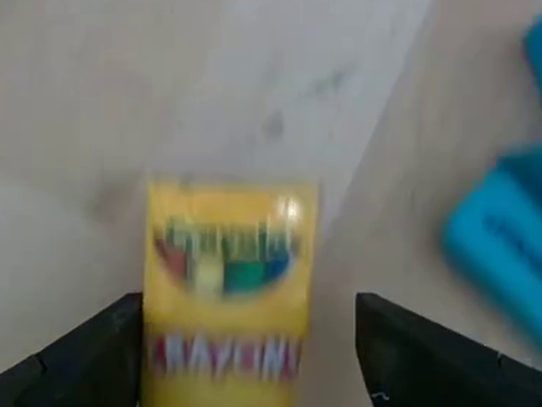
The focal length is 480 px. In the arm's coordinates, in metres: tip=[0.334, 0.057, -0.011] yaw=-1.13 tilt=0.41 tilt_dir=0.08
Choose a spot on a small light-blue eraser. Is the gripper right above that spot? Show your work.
Small light-blue eraser: pixel (511, 248)
Where the gripper would land: (247, 309)
Offset right in the picture ~ 0.057 m
Offset up in the picture ~ 0.014 m
Picture right, in the arm's axes = (cos(yaw), sin(yaw)) = (cos(-1.13), sin(-1.13)) = (0.427, -0.904)
Picture up, in the arm's axes = (-sin(yaw), cos(yaw)) = (0.904, 0.427)
Move = offset right * picture right + offset up * picture up = 0.057 * (0.427, -0.904) + 0.014 * (0.904, 0.427) = (0.037, -0.046) m
Goal = tip + move = (0.334, 0.057) + (0.037, -0.046) = (0.371, 0.011) m
Distance to move = sqrt(0.037**2 + (-0.046)**2) = 0.059 m
Lined up (within 0.02 m)? 0.059 >= 0.02, so no
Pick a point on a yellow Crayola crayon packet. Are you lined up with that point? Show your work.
Yellow Crayola crayon packet: pixel (230, 230)
Where the gripper would land: (247, 309)
Offset right in the picture ~ -0.008 m
Offset up in the picture ~ 0.017 m
Picture right, in the arm's axes = (cos(yaw), sin(yaw)) = (cos(-1.13), sin(-1.13)) = (0.427, -0.904)
Picture up, in the arm's axes = (-sin(yaw), cos(yaw)) = (0.904, 0.427)
Move = offset right * picture right + offset up * picture up = -0.008 * (0.427, -0.904) + 0.017 * (0.904, 0.427) = (0.012, 0.014) m
Goal = tip + move = (0.334, 0.057) + (0.012, 0.014) = (0.346, 0.071) m
Distance to move = sqrt(0.012**2 + 0.014**2) = 0.018 m
Lined up (within 0.02 m)? 0.018 < 0.02, so yes
